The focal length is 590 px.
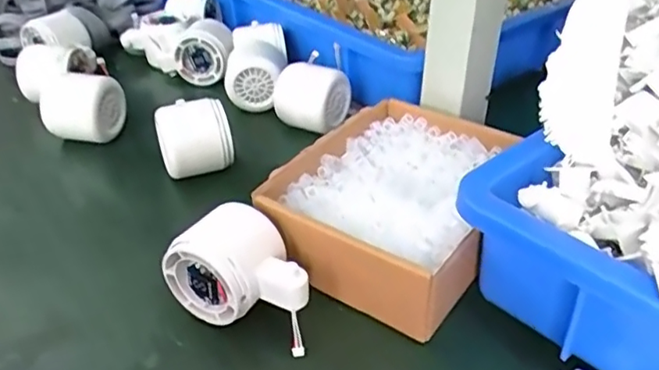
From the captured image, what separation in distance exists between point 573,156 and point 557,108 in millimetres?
31

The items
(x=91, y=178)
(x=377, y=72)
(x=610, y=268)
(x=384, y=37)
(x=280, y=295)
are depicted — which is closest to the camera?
(x=610, y=268)

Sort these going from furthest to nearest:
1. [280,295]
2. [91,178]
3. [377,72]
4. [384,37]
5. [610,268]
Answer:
1. [384,37]
2. [377,72]
3. [91,178]
4. [280,295]
5. [610,268]

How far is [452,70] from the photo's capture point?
1.467ft

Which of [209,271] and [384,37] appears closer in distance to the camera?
[209,271]

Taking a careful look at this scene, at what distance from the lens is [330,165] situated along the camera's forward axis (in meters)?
0.42

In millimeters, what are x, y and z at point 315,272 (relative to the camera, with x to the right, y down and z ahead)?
(-9, 55, 369)

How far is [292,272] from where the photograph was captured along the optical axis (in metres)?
0.33

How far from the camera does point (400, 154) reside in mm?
446

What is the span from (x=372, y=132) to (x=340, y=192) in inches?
2.94

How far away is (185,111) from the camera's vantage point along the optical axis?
483 mm

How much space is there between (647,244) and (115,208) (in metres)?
0.36

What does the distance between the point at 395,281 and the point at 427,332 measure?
3.8 cm

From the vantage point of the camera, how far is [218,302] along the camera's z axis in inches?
13.54

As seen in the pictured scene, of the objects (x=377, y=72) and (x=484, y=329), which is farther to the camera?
(x=377, y=72)

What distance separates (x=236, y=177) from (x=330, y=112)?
0.10m

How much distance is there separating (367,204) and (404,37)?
349mm

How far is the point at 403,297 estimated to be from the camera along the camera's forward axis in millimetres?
332

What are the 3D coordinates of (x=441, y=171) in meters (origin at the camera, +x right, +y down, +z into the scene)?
(0.082, -0.010, 0.428)

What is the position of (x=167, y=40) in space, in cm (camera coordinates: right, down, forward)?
(-17.9, -15.9, 64.9)

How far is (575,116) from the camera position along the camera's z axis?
342 mm

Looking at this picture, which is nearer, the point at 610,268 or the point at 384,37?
the point at 610,268

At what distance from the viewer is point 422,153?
441 millimetres
